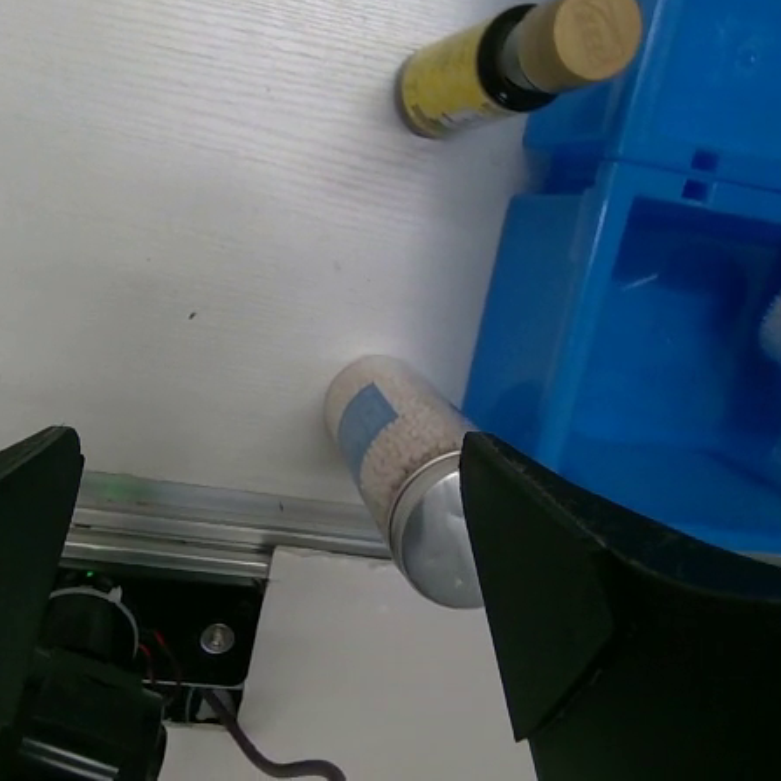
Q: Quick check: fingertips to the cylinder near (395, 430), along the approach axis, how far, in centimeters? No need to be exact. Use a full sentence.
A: The gripper's remaining advance to be level with the cylinder near (395, 430) is 8cm.
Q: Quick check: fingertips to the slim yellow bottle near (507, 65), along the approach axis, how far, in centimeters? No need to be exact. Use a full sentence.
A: The gripper's remaining advance to be level with the slim yellow bottle near (507, 65) is 15cm.
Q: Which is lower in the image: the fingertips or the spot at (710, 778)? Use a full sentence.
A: In the image, the spot at (710, 778) appears lower than the fingertips.
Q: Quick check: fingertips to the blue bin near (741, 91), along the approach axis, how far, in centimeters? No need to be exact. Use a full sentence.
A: The gripper's remaining advance to be level with the blue bin near (741, 91) is 26cm.
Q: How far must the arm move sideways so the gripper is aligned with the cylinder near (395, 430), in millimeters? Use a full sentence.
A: With respect to the gripper tips, the lateral displacement of the cylinder near (395, 430) is 48mm to the right.
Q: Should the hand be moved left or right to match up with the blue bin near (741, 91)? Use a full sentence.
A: In the photo, the blue bin near (741, 91) is found to the right of the gripper.
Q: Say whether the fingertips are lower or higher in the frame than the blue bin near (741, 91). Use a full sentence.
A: In the frame, the fingertips appear lower than the blue bin near (741, 91).
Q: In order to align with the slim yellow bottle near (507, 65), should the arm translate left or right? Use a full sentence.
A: To grasp the slim yellow bottle near (507, 65), the jaws have to slide right.
